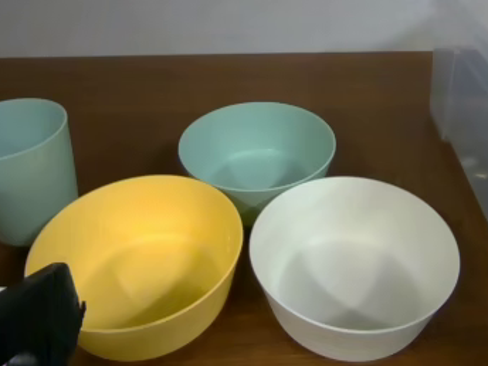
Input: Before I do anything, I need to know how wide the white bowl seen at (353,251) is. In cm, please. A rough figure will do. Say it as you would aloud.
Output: Twelve centimetres
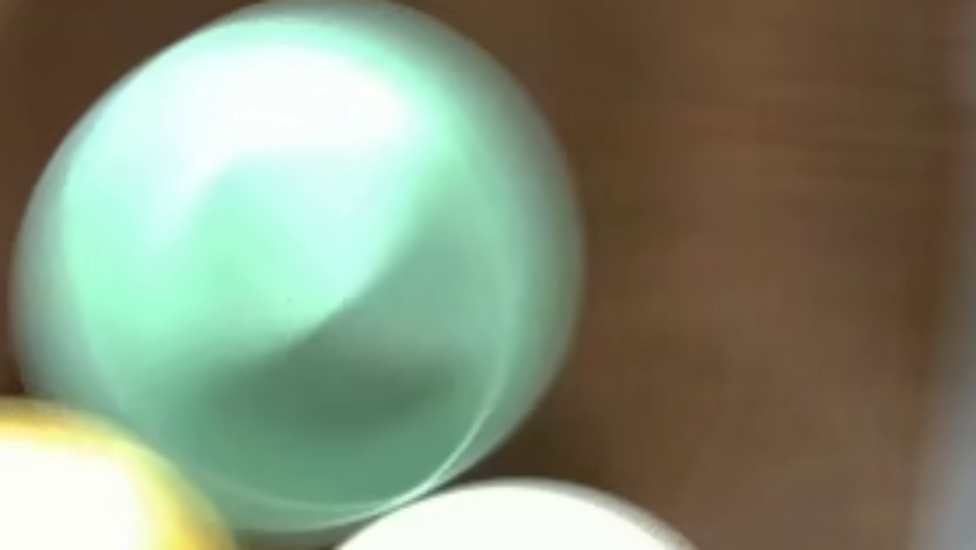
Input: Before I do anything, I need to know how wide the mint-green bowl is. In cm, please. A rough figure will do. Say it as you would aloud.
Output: Thirteen centimetres
